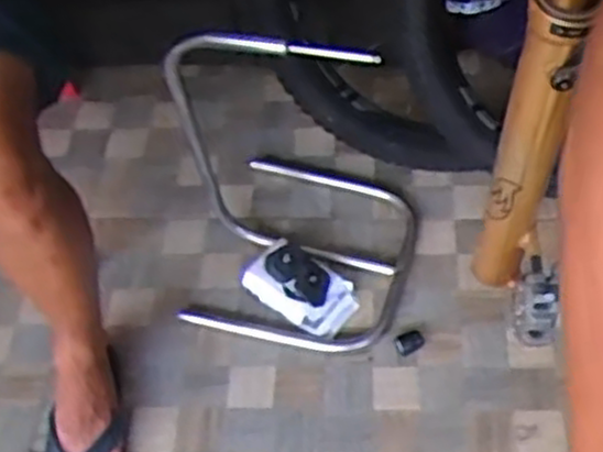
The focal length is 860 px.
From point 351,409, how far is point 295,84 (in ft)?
1.53

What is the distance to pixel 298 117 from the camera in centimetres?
150.0

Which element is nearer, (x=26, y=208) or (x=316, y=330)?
(x=26, y=208)

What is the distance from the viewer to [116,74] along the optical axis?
1.52m

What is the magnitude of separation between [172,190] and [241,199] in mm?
112

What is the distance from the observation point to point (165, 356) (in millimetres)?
1257

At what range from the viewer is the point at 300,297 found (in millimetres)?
1245

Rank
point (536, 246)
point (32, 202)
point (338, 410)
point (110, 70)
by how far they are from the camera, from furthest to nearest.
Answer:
point (110, 70), point (338, 410), point (32, 202), point (536, 246)

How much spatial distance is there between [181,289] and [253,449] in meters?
0.29

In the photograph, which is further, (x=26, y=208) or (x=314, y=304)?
(x=314, y=304)

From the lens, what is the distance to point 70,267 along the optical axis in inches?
37.92

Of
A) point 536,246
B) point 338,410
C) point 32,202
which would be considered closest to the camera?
point 536,246

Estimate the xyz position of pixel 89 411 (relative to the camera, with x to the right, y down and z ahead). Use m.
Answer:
(-0.274, 0.241, 1.134)

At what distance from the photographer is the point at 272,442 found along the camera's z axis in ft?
3.78

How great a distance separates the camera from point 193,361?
125.0cm

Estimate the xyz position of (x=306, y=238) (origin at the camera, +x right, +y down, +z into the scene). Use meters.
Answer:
(0.008, 0.019, 1.359)

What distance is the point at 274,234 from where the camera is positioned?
133.7 cm

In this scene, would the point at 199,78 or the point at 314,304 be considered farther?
the point at 199,78

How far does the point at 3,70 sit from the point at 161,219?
55.0cm

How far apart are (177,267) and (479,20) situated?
617 mm

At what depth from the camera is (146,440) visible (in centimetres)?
119.3

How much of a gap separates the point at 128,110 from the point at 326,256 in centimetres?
49.4

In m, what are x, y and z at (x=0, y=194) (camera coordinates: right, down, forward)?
(-0.291, -0.031, 0.852)
